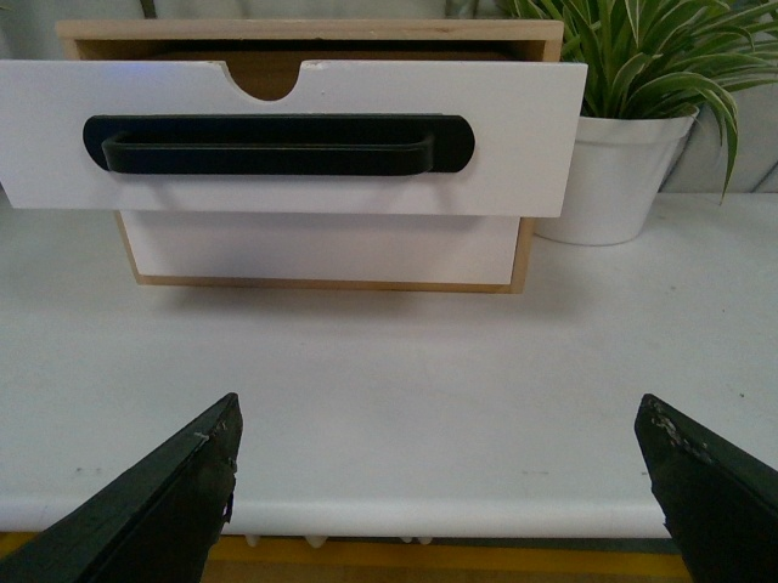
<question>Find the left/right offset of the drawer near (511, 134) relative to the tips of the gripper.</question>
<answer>5.4 centimetres to the right</answer>
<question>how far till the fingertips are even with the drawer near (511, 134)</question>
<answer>roughly 18.2 centimetres</answer>
